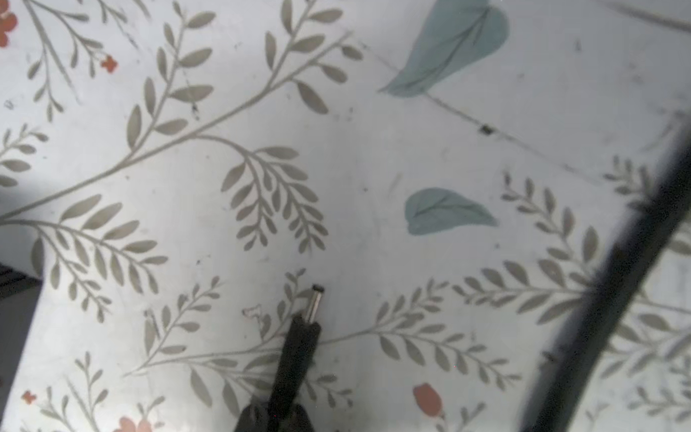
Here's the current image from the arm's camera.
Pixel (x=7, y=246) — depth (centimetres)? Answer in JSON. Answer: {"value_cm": 8}
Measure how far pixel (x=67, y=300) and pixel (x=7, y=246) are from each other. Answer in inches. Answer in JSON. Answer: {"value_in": 1}
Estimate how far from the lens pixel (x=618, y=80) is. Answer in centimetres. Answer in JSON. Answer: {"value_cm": 10}
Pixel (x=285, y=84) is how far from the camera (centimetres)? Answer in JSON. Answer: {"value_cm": 9}
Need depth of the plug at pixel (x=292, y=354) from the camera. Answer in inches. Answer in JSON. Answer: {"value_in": 4}
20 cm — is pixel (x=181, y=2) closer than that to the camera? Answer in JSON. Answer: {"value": true}
